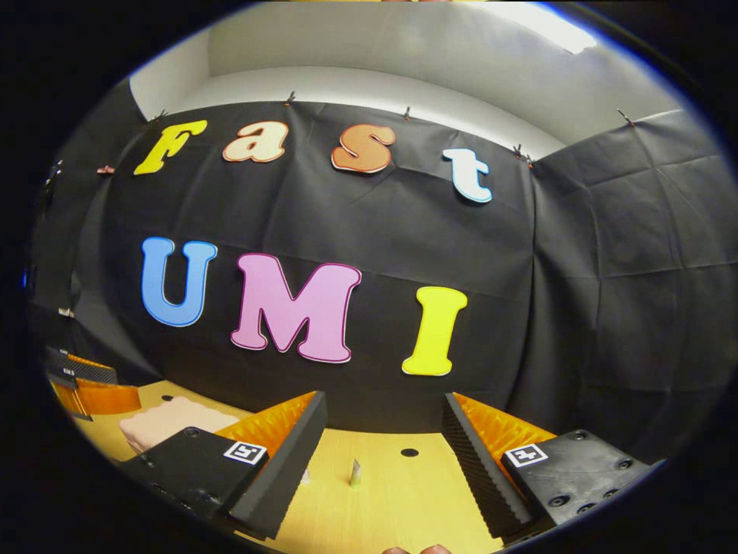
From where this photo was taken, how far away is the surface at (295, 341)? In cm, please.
64

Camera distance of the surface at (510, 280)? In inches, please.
29

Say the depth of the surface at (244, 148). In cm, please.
65

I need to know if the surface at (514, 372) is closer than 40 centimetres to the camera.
no

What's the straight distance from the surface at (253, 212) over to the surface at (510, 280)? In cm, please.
86

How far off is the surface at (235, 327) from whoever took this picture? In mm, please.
622

